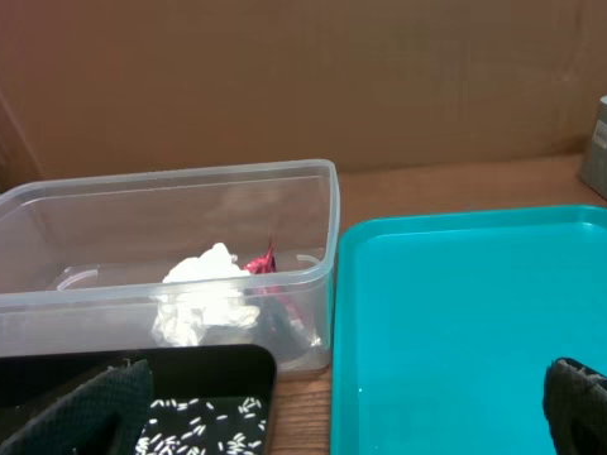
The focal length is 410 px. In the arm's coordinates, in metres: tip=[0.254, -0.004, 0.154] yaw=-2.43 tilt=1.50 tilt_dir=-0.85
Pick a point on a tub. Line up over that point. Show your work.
Tub: pixel (135, 188)
Where the gripper would land: below the image
Error right in the image ≈ -0.217 m
Error up in the image ≈ 0.302 m
Image right, in the arm's axes = (cos(yaw), sin(yaw)) = (cos(-2.43), sin(-2.43)) = (-0.757, -0.653)
Image up, in the arm's axes = (-sin(yaw), cos(yaw)) = (0.653, -0.757)
Move = error right * image right + error up * image up = -0.217 * (-0.757, -0.653) + 0.302 * (0.653, -0.757) = (0.361, -0.087) m
New position = tip + move = (0.254, -0.004) + (0.361, -0.087) = (0.615, -0.091) m
Length of the move = sqrt(0.361^2 + (-0.087)^2) = 0.371 m
Lined up already (within 0.02 m)? 0.371 >= 0.02, so no
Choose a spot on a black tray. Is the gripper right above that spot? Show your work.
Black tray: pixel (197, 368)
Where the gripper would land: below the image
Error right in the image ≈ -0.109 m
Error up in the image ≈ 0.123 m
Image right, in the arm's axes = (cos(yaw), sin(yaw)) = (cos(-2.43), sin(-2.43)) = (-0.757, -0.653)
Image up, in the arm's axes = (-sin(yaw), cos(yaw)) = (0.653, -0.757)
Move = error right * image right + error up * image up = -0.109 * (-0.757, -0.653) + 0.123 * (0.653, -0.757) = (0.163, -0.022) m
New position = tip + move = (0.254, -0.004) + (0.163, -0.022) = (0.417, -0.026) m
Length of the move = sqrt(0.163^2 + (-0.022)^2) = 0.164 m
Lined up (within 0.02 m)? 0.164 >= 0.02, so no
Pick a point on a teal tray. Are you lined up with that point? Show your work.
Teal tray: pixel (488, 315)
Where the gripper would land: below the image
Error right in the image ≈ 0.104 m
Error up in the image ≈ 0.190 m
Image right, in the arm's axes = (cos(yaw), sin(yaw)) = (cos(-2.43), sin(-2.43)) = (-0.757, -0.653)
Image up, in the arm's axes = (-sin(yaw), cos(yaw)) = (0.653, -0.757)
Move = error right * image right + error up * image up = 0.104 * (-0.757, -0.653) + 0.190 * (0.653, -0.757) = (0.045, -0.212) m
New position = tip + move = (0.254, -0.004) + (0.045, -0.212) = (0.299, -0.216) m
Length of the move = sqrt(0.045^2 + (-0.212)^2) = 0.217 m
Lined up (within 0.02 m)? 0.217 >= 0.02, so no
